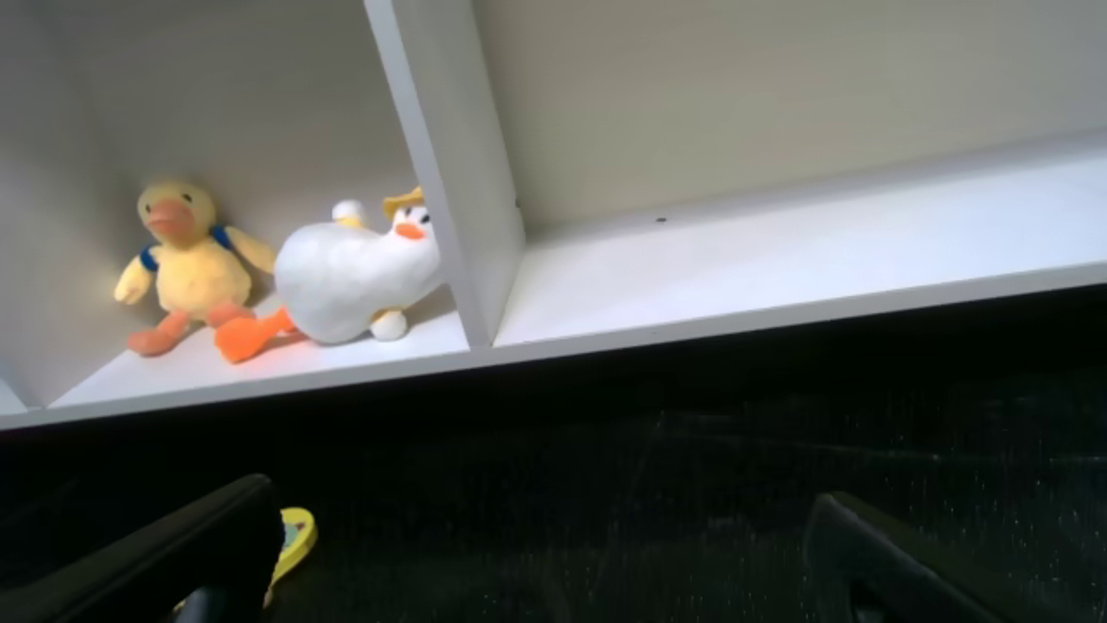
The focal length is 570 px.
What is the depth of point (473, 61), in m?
0.381
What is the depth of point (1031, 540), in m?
0.249
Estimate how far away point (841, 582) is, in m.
0.086
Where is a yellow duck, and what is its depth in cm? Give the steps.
Location: (194, 262)
Edges: (176, 342), (214, 204)
Size in the image = sqrt((214 - 176)**2 + (342 - 204)**2) = 143 px
Real size ~ 11.2 cm
Distance = focal length * real size / size in the image = 570 * 11.2 / 143 = 44.6 cm
